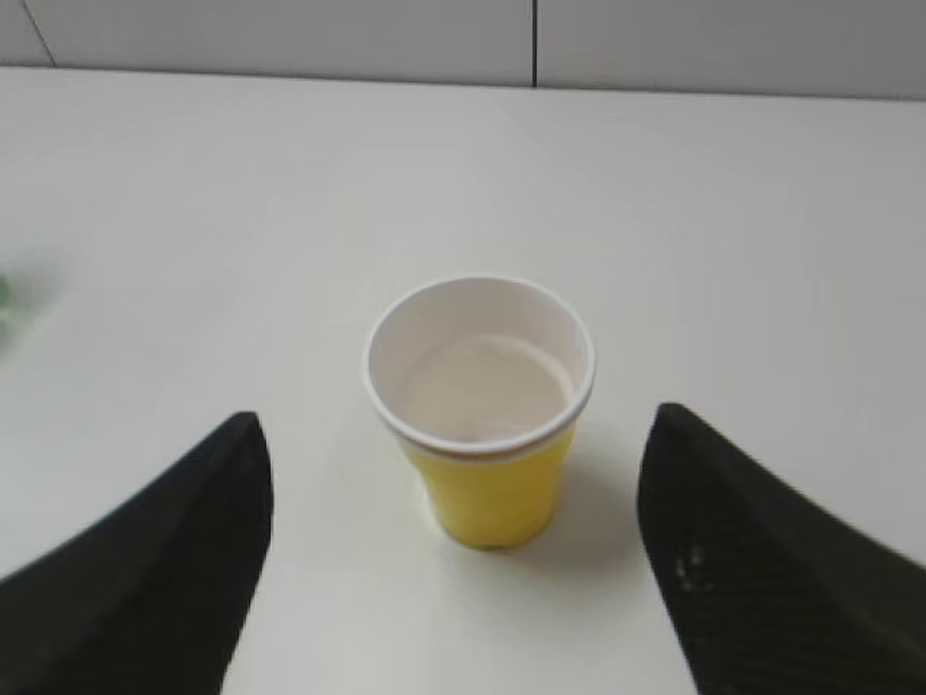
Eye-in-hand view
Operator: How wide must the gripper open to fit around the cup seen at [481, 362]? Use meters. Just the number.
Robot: 0.062
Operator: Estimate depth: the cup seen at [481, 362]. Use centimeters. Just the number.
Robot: 25.2
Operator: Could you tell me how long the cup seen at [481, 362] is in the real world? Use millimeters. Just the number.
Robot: 88
